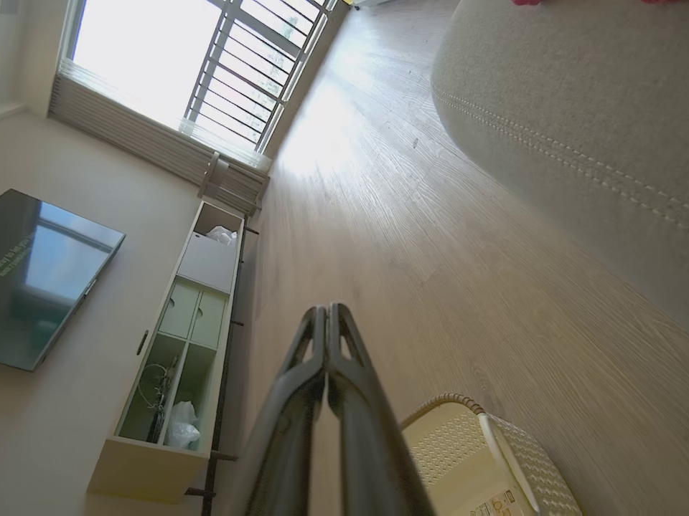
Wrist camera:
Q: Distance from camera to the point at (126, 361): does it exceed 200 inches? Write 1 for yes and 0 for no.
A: 0
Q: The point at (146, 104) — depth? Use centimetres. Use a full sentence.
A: The z-distance from the camera to the point at (146, 104) is 339.7 centimetres.
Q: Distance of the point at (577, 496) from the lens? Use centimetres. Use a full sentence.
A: The point at (577, 496) sits 43.0 centimetres from the camera.
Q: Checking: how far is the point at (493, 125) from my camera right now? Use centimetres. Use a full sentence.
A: The estimated depth of the point at (493, 125) from the camera is 28.9 centimetres.
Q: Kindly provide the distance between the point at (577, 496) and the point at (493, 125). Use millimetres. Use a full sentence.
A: A straight line from the point at (577, 496) to the point at (493, 125) would be 442 millimetres long.
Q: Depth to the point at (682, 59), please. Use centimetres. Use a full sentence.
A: The estimated depth of the point at (682, 59) from the camera is 15.8 centimetres.
